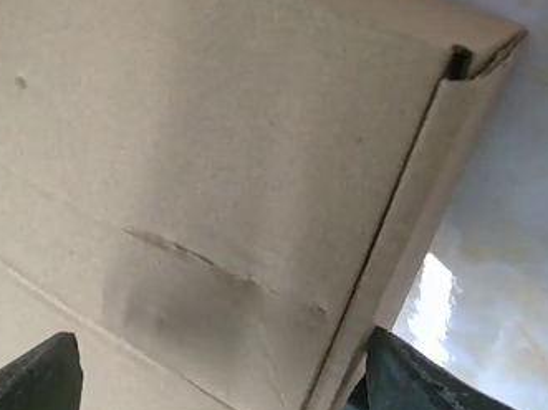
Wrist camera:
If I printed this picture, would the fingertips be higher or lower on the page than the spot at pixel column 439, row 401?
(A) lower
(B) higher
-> B
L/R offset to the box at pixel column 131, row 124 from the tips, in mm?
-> left 19 millimeters
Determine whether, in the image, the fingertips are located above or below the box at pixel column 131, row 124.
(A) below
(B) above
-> A
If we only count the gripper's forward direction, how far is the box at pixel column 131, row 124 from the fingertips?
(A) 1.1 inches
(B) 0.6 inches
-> A
